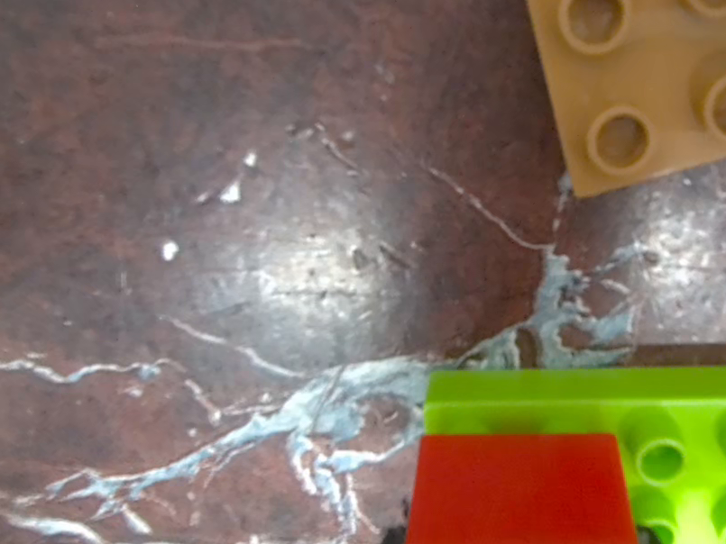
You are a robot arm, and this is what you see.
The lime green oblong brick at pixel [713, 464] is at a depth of 9.7 centimeters.
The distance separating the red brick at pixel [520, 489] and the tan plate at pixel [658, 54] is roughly 6.1 centimeters.
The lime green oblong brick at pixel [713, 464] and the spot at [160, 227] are 10.2 centimeters apart.
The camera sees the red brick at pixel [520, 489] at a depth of 8.8 centimeters.
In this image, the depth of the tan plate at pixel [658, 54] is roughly 7.3 centimeters.
